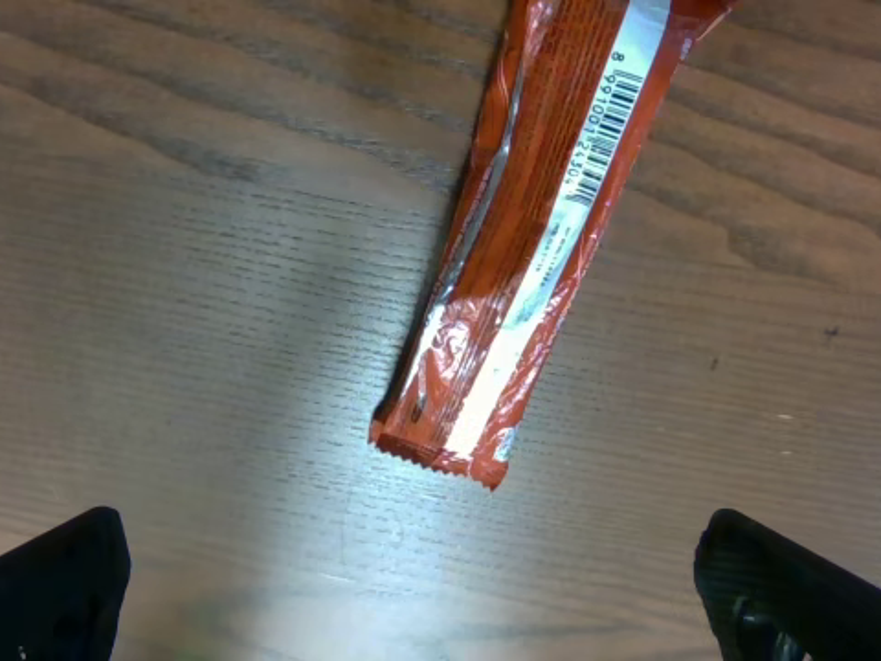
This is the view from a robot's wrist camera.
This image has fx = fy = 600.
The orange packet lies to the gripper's right.
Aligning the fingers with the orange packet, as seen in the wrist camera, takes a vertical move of 7.0 cm up.
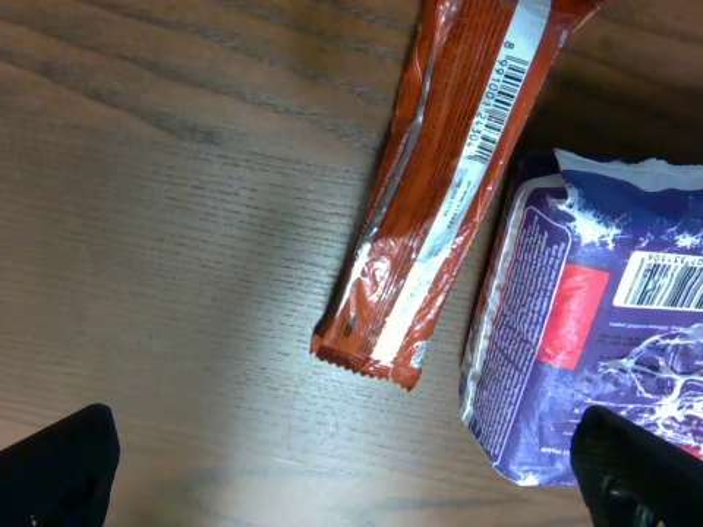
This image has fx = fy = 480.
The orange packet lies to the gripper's right.
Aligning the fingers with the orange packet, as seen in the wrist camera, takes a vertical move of 7.0 cm up.
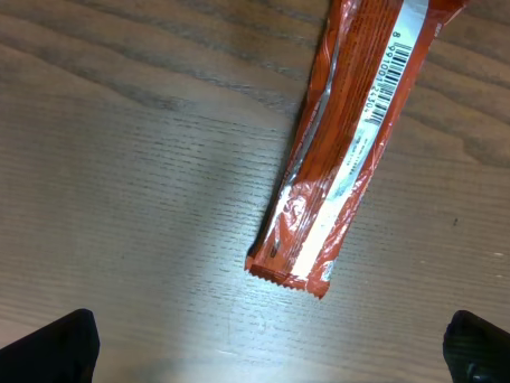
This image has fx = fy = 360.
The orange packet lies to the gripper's right.
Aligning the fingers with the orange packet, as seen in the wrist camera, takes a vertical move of 7.0 cm up.
